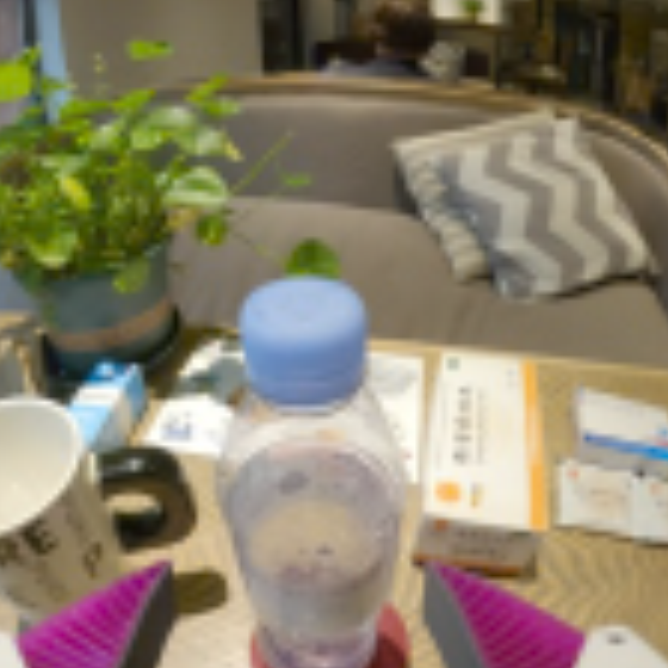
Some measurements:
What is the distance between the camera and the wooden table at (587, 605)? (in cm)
Along the camera's viewing axis, the wooden table at (587, 605) is 27 cm out.
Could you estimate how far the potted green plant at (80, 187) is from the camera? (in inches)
The camera is separated from the potted green plant at (80, 187) by 13 in.
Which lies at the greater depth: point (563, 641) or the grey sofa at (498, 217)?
Checking point (563, 641) against the grey sofa at (498, 217), the farther from the camera turns out to be the grey sofa at (498, 217).
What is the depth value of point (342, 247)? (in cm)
Seen from the camera, point (342, 247) lies at a depth of 113 cm.
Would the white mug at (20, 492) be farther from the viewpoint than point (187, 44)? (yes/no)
No.
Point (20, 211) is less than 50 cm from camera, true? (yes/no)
Yes.
